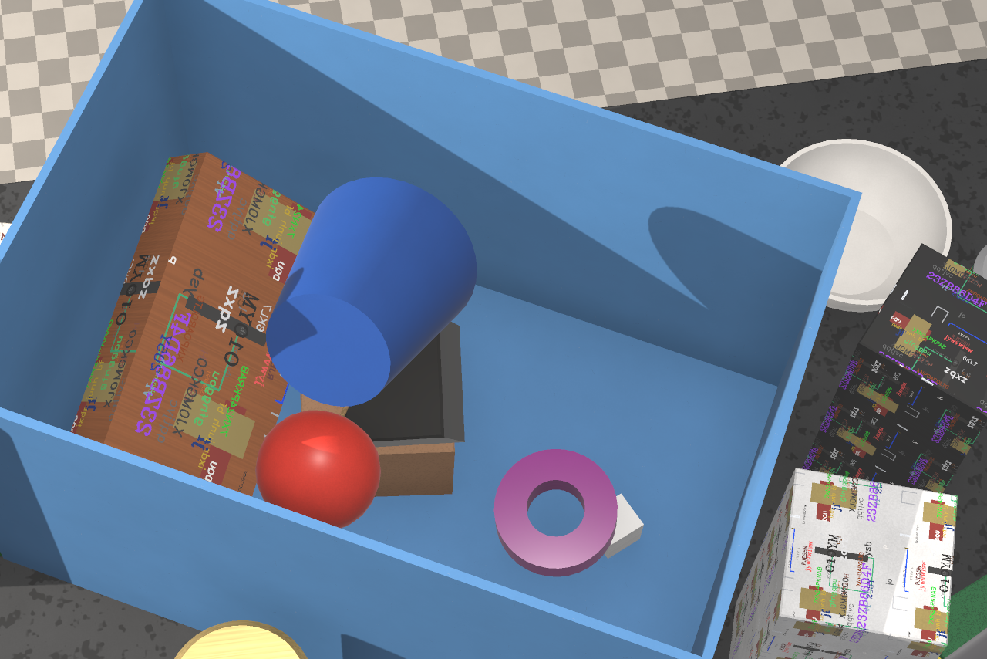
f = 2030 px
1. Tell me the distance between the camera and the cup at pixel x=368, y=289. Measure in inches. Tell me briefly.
Approximately 37.1 inches.
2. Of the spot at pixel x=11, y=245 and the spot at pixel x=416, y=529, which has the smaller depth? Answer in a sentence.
The spot at pixel x=11, y=245 sits closer.
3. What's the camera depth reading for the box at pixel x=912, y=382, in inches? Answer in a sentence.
The camera is 39.5 inches from the box at pixel x=912, y=382.
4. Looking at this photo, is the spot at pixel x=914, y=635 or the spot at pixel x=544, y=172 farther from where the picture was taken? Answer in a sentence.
That would be the spot at pixel x=544, y=172.
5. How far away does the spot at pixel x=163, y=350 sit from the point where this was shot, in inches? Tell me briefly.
Around 41.7 inches.
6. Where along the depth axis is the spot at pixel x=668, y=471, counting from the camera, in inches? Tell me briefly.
Roughly 46.0 inches.
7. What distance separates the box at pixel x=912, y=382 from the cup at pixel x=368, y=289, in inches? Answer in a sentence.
That's roughly 10.8 inches.
